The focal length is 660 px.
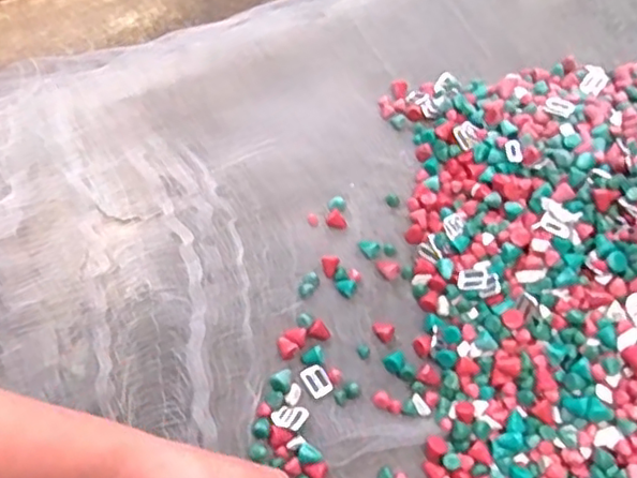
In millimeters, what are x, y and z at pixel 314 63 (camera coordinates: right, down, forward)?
(-3, -162, 614)

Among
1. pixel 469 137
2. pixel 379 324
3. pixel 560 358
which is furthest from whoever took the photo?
pixel 469 137

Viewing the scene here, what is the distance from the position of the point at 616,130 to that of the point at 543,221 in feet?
0.305

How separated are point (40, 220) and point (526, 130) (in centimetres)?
39.7

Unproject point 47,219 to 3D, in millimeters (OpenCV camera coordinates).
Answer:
(-215, -16, 528)

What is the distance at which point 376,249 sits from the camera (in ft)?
1.753

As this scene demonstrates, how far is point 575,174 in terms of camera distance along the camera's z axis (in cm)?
49.9

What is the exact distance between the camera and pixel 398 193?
1.844ft

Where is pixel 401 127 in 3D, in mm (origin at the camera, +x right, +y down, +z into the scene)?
(73, -99, 587)

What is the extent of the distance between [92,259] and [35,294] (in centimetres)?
4.9

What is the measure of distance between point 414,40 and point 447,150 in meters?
0.125

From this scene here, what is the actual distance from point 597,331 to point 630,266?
5.1 centimetres

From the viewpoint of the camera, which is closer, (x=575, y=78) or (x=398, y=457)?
(x=398, y=457)

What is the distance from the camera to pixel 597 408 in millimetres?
437

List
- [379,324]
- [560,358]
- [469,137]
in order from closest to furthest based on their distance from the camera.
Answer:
1. [560,358]
2. [379,324]
3. [469,137]

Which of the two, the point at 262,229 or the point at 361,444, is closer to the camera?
the point at 361,444

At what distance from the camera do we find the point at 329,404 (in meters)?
0.487

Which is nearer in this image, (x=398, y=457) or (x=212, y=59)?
(x=398, y=457)

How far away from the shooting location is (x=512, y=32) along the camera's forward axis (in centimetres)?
62.0

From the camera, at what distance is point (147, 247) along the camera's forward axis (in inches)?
20.91

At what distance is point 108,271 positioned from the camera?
523 mm

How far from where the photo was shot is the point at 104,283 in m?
0.519

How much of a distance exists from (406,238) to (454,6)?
0.247m
